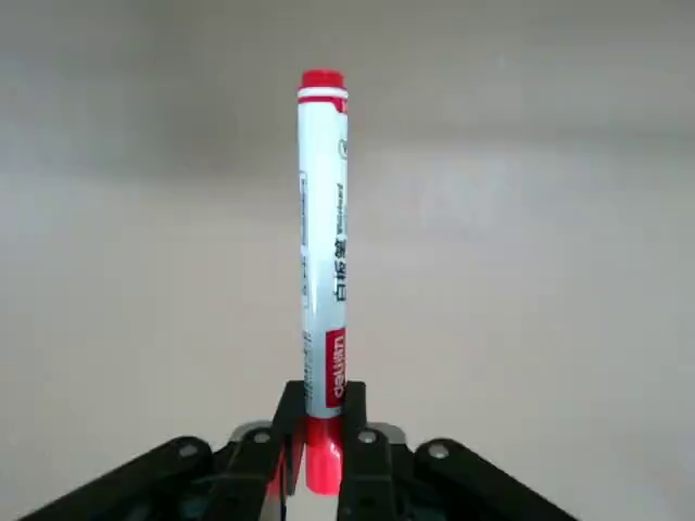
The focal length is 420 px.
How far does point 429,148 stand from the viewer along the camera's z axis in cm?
31.3

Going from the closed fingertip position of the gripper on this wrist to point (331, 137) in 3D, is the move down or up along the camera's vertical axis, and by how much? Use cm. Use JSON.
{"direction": "up", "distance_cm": 8.6}

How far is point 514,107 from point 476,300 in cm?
15.9

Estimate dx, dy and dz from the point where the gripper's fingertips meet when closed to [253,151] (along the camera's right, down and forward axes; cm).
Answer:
(-6.1, -13.4, 15.0)

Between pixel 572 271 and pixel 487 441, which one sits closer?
pixel 572 271

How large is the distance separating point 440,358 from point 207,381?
8.48 inches

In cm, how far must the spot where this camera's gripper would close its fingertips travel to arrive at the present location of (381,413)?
27.6

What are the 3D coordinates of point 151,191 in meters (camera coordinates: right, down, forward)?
(-0.148, -0.056, 0.313)

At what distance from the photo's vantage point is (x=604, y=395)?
42.4 centimetres

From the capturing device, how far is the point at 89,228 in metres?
0.32

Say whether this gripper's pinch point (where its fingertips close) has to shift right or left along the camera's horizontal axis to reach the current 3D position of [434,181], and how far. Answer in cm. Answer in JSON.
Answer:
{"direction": "right", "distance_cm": 7.4}

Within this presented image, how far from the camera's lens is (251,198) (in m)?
0.32

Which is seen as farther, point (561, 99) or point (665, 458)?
point (665, 458)

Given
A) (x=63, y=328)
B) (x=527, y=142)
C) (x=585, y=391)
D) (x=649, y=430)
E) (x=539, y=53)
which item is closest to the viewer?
(x=539, y=53)

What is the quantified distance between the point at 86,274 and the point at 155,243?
6.5cm

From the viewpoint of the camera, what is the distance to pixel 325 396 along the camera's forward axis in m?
0.13

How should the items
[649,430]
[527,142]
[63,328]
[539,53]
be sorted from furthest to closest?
[649,430]
[63,328]
[527,142]
[539,53]

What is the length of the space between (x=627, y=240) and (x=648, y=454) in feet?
0.90

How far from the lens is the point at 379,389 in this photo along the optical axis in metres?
0.40

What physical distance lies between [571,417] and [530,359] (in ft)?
0.32

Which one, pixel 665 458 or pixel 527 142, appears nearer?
pixel 527 142

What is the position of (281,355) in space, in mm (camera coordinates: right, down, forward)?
(-61, 80, 379)

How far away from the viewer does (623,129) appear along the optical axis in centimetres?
31.7

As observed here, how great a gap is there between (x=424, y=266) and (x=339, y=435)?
233mm

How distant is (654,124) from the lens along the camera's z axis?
12.48 inches

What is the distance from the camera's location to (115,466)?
42.0cm

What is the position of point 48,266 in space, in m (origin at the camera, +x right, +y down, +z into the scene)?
(-0.239, 0.000, 0.331)
